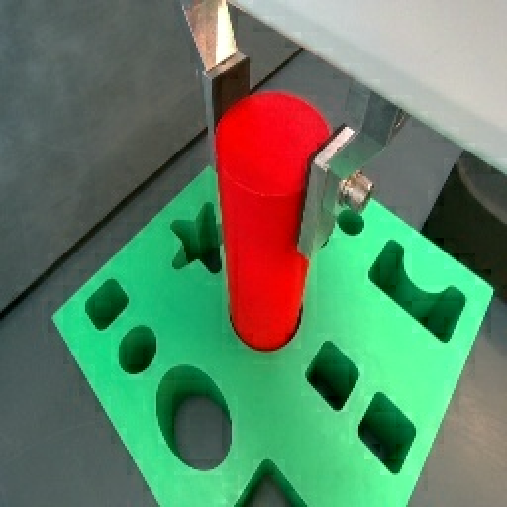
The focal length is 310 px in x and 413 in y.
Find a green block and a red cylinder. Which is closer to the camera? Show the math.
Green block: pixel (353, 408), depth ≈ 18.8 cm
Red cylinder: pixel (266, 143), depth ≈ 13.5 cm
Comparison: 13.5 < 18.8
Closer to the camera: red cylinder
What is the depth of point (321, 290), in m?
0.23
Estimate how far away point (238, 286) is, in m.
0.17
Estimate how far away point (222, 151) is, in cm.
13.2
